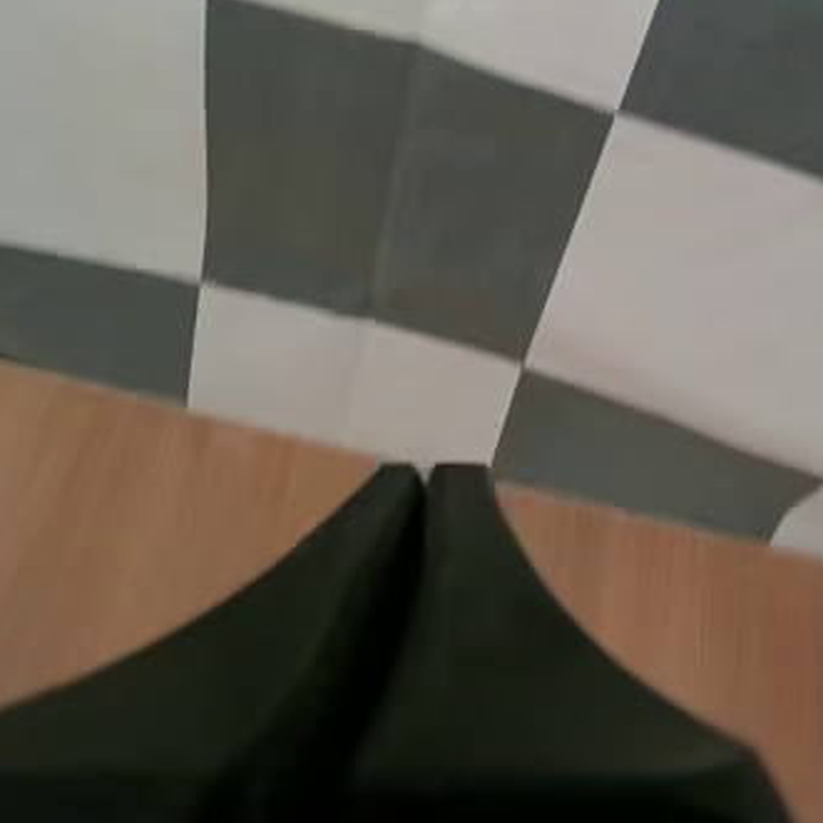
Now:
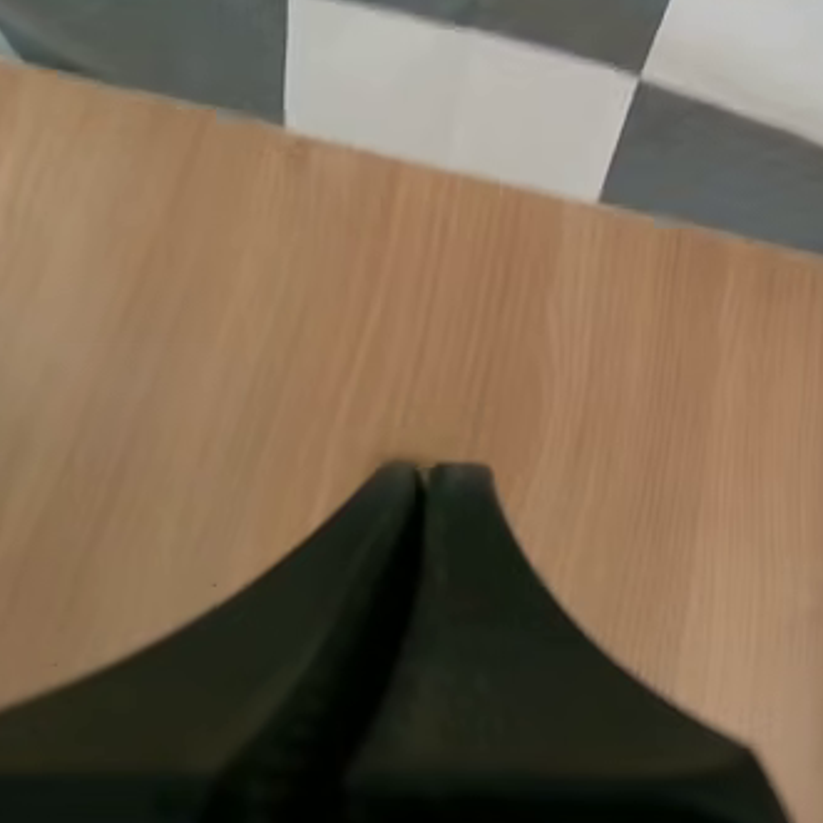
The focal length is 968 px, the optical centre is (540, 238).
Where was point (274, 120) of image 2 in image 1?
[177, 401]
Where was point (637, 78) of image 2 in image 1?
[521, 365]
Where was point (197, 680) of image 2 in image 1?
on the gripper
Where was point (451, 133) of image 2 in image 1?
[348, 412]
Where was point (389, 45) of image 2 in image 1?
[291, 333]
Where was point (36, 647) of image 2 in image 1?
out of view
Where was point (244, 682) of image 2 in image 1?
on the gripper
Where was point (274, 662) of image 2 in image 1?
on the gripper
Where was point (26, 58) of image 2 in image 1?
out of view
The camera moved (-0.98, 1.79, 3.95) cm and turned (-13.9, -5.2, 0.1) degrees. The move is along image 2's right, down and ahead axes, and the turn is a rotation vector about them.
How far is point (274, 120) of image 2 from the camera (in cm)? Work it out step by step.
Match in image 1: (177, 401)
Lens distortion: small
Without the rotation = (177, 401) rotated by (13.9, 5.2, -0.1) degrees = (278, 164)
Parallax in y = 164 − 120 = 44 px
Pixels from centre = 164 − 238 = -74 px
Depth = (focal length × move down − pixels from centre × move ahead) ÷ parallax = (968 × 1.79 − (-74) × 3.95) ÷ 44 = (1732.72 − (-292.3)) ÷ 44 = 2025.02 ÷ 44 = 46.0 cm
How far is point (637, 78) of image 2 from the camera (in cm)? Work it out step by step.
Match in image 1: (521, 365)
Lens distortion: small
Without the rotation = (521, 365) rotated by (13.9, 5.2, -0.1) degrees = (609, 129)
Parallax in y = 129 − 78 = 51 px
Pixels from centre = 129 − 238 = -109 px
Depth = (focal length × move down − pixels from centre × move ahead) ÷ parallax = (968 × 1.79 − (-109) × 3.95) ÷ 51 = (1732.72 − (-430.55)) ÷ 51 = 2163.27 ÷ 51 = 42.4 cm
